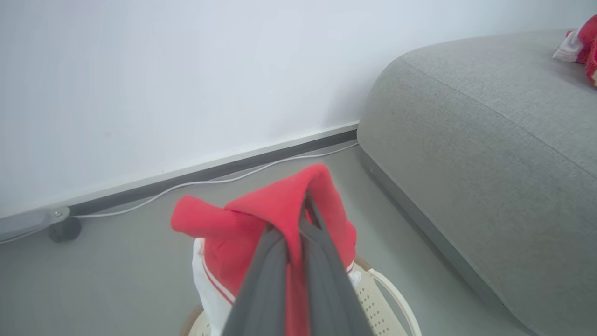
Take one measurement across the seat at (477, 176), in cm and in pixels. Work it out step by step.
Physical size ≈ 52.4 cm
Opposite edges: (477, 38), (477, 294)
Size in the image = 294 - 38 = 256 px
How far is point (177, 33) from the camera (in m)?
0.414
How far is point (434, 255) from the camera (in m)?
0.539
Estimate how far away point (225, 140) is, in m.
0.632
